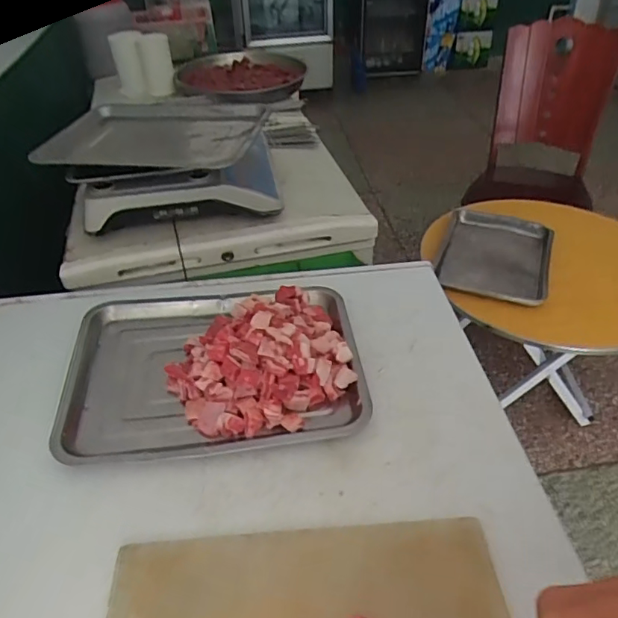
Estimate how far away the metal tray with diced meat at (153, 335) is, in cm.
65.3
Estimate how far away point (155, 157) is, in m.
0.918
